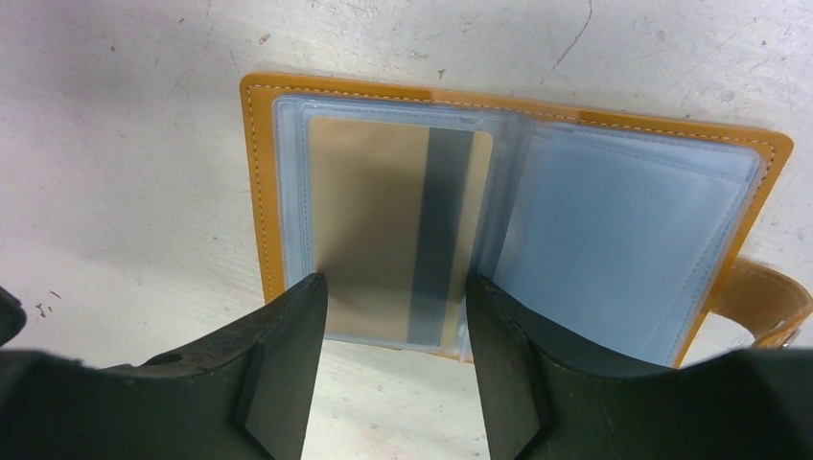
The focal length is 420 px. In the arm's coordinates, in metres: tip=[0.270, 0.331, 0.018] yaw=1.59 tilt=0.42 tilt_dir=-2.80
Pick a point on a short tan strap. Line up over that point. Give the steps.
Short tan strap: at (763, 301)
Going straight down, the gripper lands at: (396, 276)
Error right in the image ≈ 0.122 m
Error up in the image ≈ 0.003 m
Image right, in the arm's axes = (cos(yaw), sin(yaw)) = (cos(1.59), sin(1.59)) = (-0.019, 1.000)
Image up, in the arm's axes = (-sin(yaw), cos(yaw)) = (-1.000, -0.019)
Move = error right * image right + error up * image up = 0.122 * (-0.019, 1.000) + 0.003 * (-1.000, -0.019) = (-0.005, 0.122) m
Goal = tip + move = (0.270, 0.331) + (-0.005, 0.122) = (0.265, 0.453) m
Distance to move = sqrt((-0.005)^2 + 0.122^2) = 0.122 m
Lined up before the move (within 0.02 m)? 0.122 >= 0.02, so no
